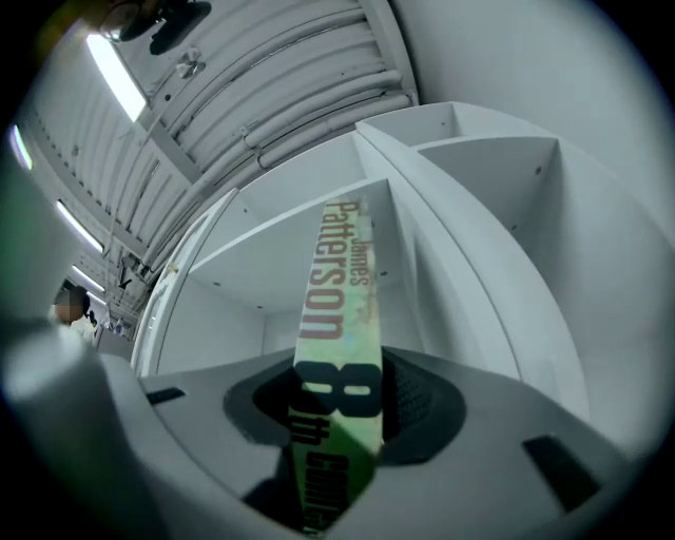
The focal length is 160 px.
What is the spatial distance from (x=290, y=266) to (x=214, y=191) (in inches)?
62.72

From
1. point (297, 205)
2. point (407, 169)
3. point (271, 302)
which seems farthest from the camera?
point (297, 205)

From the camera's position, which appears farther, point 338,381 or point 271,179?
point 271,179

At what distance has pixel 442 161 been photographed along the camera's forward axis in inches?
5.27

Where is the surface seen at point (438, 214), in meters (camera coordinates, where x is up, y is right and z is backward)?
(0.036, 0.065, -0.095)

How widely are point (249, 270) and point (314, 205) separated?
17.0 centimetres

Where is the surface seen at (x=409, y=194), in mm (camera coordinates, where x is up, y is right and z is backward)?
(63, 58, -123)

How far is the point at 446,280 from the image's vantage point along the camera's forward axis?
0.286ft

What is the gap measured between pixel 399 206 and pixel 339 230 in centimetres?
7.8

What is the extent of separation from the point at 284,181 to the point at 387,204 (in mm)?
378

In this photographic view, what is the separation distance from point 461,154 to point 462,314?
168 millimetres

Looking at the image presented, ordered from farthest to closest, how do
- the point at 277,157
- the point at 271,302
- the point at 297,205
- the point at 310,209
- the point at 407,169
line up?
the point at 277,157, the point at 297,205, the point at 271,302, the point at 310,209, the point at 407,169

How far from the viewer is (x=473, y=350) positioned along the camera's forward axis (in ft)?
0.215

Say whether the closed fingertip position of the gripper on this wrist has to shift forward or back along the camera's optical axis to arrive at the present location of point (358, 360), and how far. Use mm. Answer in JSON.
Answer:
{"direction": "back", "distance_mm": 33}

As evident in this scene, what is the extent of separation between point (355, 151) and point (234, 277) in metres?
0.424

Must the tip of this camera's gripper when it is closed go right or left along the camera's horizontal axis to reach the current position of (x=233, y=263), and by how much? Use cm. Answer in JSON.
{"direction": "left", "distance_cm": 17.2}

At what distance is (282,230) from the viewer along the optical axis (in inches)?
7.71

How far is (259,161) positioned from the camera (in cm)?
82.1

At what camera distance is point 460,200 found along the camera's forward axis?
81 millimetres

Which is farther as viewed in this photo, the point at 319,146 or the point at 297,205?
the point at 297,205

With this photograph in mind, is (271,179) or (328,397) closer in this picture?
(328,397)

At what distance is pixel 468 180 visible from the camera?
5.85 inches

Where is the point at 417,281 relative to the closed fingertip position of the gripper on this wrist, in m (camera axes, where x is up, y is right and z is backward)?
(0.038, 0.095, -0.069)

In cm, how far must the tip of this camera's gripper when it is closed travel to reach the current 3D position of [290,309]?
31.3

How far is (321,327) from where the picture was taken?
8.2 cm

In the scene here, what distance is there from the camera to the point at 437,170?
0.101m

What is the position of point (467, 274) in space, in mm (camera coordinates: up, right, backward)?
(-4, 67, -72)
